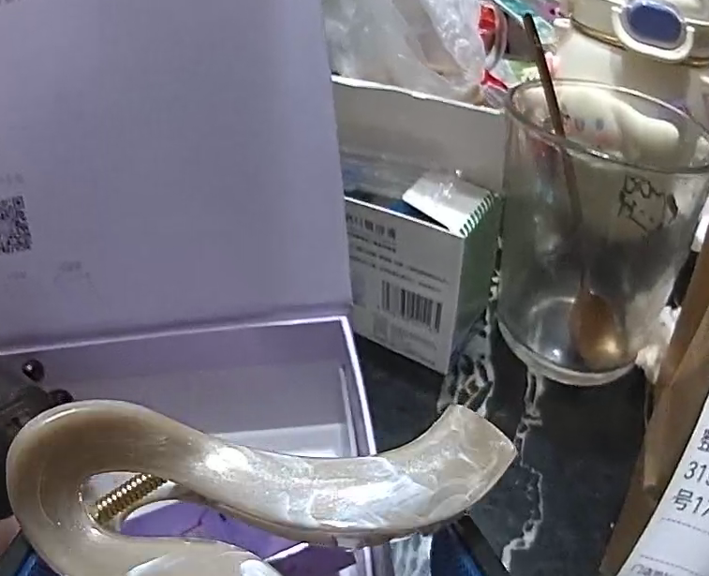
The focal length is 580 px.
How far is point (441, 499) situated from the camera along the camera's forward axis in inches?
3.59

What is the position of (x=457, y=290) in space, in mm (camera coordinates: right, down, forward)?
(39, 1, 214)

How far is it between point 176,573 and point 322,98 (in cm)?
13.4

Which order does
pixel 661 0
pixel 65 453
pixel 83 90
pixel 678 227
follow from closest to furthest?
pixel 65 453 < pixel 83 90 < pixel 678 227 < pixel 661 0

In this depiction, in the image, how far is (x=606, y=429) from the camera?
218 millimetres

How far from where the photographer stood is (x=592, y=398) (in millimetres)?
231

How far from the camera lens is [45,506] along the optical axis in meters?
0.08

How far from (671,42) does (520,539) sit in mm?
223

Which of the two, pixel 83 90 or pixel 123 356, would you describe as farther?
pixel 123 356

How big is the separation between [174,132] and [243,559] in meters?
0.13

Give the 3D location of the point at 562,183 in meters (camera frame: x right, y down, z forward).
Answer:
(0.073, -0.038, 0.191)

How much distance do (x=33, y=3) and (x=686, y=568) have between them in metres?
0.23

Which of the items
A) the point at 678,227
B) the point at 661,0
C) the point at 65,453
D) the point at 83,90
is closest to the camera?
the point at 65,453

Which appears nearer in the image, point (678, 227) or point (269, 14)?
point (269, 14)

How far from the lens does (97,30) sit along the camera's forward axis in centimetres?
15.0

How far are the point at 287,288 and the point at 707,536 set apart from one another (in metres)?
0.14

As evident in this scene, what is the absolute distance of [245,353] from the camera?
19.1cm

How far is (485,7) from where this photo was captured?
18.23 inches

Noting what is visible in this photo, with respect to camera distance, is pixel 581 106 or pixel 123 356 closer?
pixel 123 356

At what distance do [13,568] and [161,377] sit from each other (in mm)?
118

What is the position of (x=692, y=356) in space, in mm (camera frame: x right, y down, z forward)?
(90, 14, 133)

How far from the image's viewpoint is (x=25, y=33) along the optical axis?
0.15m

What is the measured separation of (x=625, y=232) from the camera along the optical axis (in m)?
0.19
